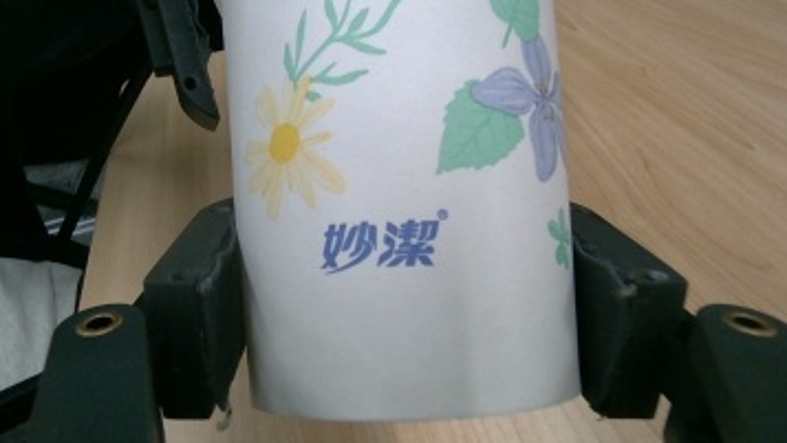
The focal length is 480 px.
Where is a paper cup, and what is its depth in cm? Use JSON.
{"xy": [395, 113], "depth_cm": 6.6}
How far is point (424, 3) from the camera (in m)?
0.066
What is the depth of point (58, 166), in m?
1.352
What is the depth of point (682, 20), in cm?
39.4
